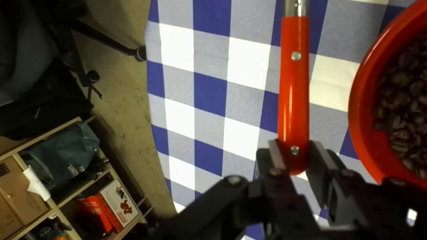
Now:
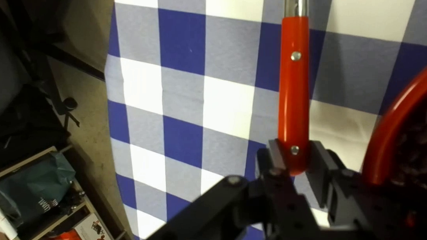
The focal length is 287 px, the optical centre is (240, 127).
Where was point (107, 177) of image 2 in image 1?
[128, 146]
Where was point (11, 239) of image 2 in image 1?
[45, 199]
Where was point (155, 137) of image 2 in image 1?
[187, 91]
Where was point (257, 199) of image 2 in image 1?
on the gripper
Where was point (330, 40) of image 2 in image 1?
[331, 5]
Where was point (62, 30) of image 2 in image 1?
[84, 4]
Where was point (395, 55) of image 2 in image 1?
[382, 15]
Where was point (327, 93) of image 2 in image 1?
[329, 48]
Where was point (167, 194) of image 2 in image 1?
[195, 141]
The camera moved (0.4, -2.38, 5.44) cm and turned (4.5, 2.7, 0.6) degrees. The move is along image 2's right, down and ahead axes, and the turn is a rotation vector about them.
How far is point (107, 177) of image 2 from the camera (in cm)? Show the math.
Match in image 1: (128, 146)
Lens distortion: small
Without the rotation = (128, 146) rotated by (-4.5, -2.7, -0.6) degrees = (111, 171)
Disparity in y = 171 - 177 = -6 px, too small to triangulate
Estimated depth ≈ 162.0 cm
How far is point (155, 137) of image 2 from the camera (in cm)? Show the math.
Match in image 1: (187, 91)
Lens distortion: small
Without the rotation = (187, 91) rotated by (-4.5, -2.7, -0.6) degrees = (173, 114)
Disparity in y = 114 - 137 = -23 px
Pixels from centre = 114 - 127 = -13 px
Depth = (focal length · move down - pixels from centre · move ahead) / disparity = (287 · (-2.38) - (-13) · 5.44) / (-23) = (-683.06 - (-70.72)) / (-23) = -612.34 / (-23) = 26.6 cm
